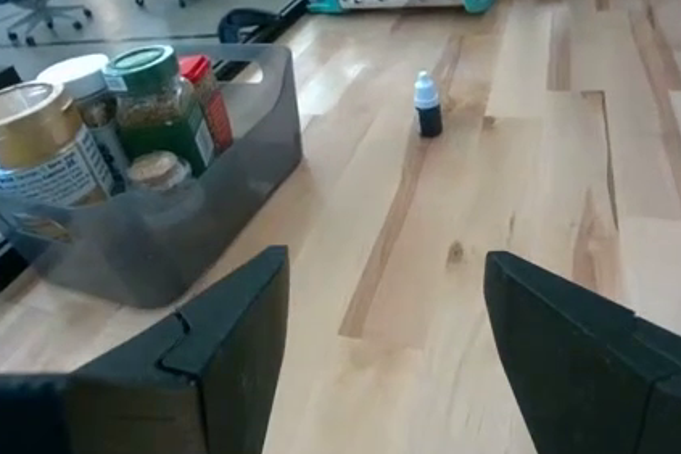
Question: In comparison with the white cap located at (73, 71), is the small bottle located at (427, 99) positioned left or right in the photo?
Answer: right

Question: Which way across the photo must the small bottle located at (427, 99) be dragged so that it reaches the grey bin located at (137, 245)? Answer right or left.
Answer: left

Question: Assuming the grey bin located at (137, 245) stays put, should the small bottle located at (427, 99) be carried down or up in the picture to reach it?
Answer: down

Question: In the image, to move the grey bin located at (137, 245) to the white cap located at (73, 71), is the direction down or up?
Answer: up

